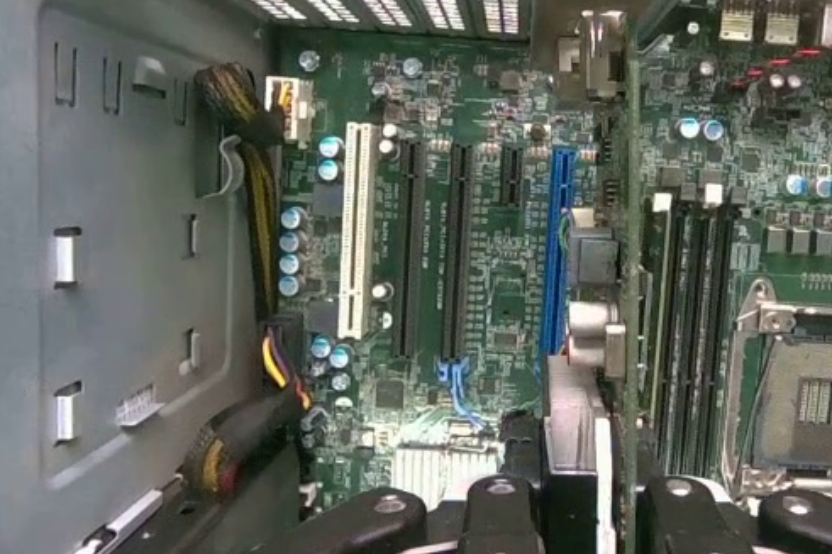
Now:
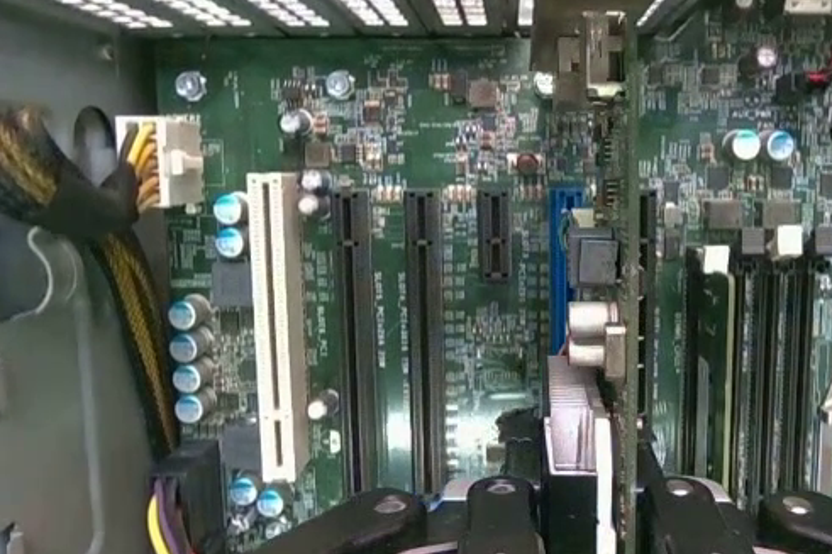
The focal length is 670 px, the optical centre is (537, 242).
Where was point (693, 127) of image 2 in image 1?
[655, 115]
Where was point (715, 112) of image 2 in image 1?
[671, 105]
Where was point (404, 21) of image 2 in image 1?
[462, 27]
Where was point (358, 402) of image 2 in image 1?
[408, 289]
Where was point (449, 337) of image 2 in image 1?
[474, 250]
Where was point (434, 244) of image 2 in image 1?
[469, 183]
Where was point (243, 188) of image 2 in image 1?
[339, 134]
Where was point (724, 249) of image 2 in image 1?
[667, 196]
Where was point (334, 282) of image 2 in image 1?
[397, 204]
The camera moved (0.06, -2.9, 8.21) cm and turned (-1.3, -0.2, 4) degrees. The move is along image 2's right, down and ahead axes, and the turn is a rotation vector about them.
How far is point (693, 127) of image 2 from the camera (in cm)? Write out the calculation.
In image 1: (655, 115)
Lens distortion: small
With the camera's turn undone = (655, 115) rotated by (1.3, 0.2, -4) degrees = (648, 91)
Disparity in x = 648 − 693 = -45 px
Pixels from centre = 648 − 537 = 111 px
Depth = (focal length × move right − pixels from centre × move ahead) ÷ disparity = (670 × 0.06 − 111 × 8.21) ÷ (-45) = (40.2 − 911.31) ÷ (-45) = -871.11 ÷ (-45) = 19.4 cm
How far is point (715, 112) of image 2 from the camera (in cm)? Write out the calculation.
In image 1: (671, 105)
Lens distortion: small
With the camera's turn undone = (671, 105) rotated by (1.3, 0.2, -4) degrees = (664, 80)
Disparity in x = 664 − 715 = -51 px
Pixels from centre = 664 − 537 = 127 px
Depth = (focal length × move right − pixels from centre × move ahead) ÷ disparity = (670 × 0.06 − 127 × 8.21) ÷ (-51) = (40.2 − 1042.67) ÷ (-51) = -1002.47 ÷ (-51) = 19.7 cm
